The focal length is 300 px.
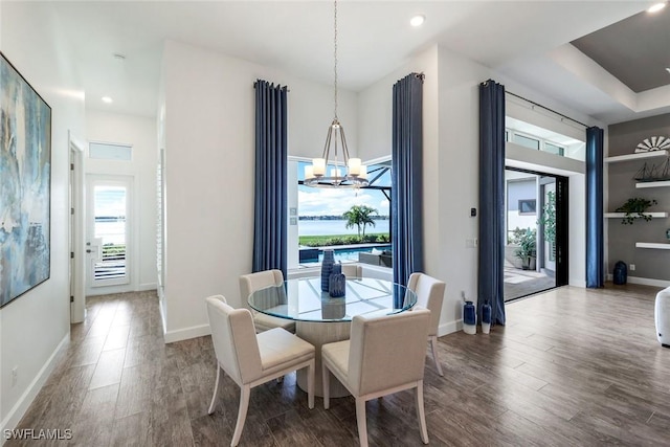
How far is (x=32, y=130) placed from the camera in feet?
7.96

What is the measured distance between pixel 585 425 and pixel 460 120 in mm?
3229

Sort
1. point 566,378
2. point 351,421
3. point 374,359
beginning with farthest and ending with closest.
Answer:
point 566,378 → point 351,421 → point 374,359

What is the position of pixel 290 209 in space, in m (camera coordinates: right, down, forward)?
(-0.68, -0.21, 4.57)

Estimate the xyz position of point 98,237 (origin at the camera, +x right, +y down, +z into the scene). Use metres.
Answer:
(-4.38, 0.25, 5.58)

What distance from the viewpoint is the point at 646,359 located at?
10.0ft

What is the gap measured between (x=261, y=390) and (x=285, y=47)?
3.77 meters

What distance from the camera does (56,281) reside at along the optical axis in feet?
10.1

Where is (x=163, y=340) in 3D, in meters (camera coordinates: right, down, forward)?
(-2.00, 1.37, 3.52)

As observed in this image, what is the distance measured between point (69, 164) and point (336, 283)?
3.57 m

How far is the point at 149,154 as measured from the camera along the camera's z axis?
607 centimetres

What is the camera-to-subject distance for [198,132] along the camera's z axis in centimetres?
363

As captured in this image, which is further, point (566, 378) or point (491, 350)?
point (491, 350)

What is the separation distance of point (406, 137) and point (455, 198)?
0.99 m

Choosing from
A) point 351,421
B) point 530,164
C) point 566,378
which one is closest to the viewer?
point 351,421

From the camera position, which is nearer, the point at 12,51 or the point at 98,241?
the point at 12,51

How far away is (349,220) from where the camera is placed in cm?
643

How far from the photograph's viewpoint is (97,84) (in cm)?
464

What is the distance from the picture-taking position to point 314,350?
88.5 inches

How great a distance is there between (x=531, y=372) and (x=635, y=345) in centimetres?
165

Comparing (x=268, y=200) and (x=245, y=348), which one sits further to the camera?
(x=268, y=200)

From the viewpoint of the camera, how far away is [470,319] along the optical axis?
3.72 meters

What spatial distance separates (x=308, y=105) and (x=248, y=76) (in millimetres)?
953
